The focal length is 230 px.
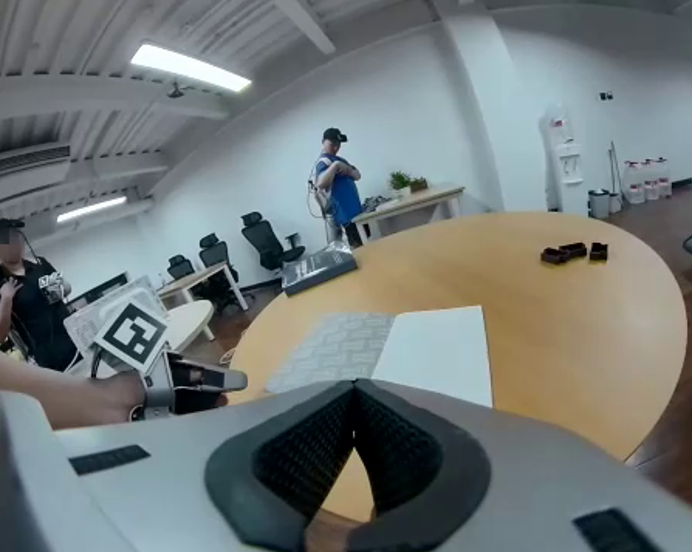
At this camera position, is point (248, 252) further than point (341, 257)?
Yes

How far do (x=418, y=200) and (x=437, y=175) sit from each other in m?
1.02

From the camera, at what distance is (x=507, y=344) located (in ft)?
0.87

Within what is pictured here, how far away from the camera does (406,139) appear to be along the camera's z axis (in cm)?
245.5

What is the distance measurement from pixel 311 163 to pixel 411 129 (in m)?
1.32

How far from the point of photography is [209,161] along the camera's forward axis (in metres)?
3.22

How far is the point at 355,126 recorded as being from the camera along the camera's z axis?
8.304ft

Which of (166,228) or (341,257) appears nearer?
(341,257)

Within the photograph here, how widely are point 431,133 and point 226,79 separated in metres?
2.22

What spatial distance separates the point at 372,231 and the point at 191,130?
11.072 ft

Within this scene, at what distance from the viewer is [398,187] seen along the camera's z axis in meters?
2.42

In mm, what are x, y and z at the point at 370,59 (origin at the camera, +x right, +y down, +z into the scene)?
(271, -2534, 2112)

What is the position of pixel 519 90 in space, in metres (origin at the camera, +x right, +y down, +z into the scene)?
(1.828, -1.956, 1.693)

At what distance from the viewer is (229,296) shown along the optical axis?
3.54 metres

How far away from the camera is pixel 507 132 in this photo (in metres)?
1.93

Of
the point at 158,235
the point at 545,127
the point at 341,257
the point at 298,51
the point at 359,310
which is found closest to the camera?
the point at 359,310

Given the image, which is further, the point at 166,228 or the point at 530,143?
the point at 166,228

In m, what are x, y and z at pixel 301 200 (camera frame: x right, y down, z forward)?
(-0.632, -1.055, 3.141)

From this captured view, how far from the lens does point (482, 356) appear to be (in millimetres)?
263

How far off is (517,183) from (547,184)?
1.583 feet

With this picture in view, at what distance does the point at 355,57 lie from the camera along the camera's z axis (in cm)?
214.2

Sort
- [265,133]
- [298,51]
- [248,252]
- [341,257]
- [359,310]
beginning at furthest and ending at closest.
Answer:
[248,252], [265,133], [298,51], [341,257], [359,310]

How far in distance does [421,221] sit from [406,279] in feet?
8.23
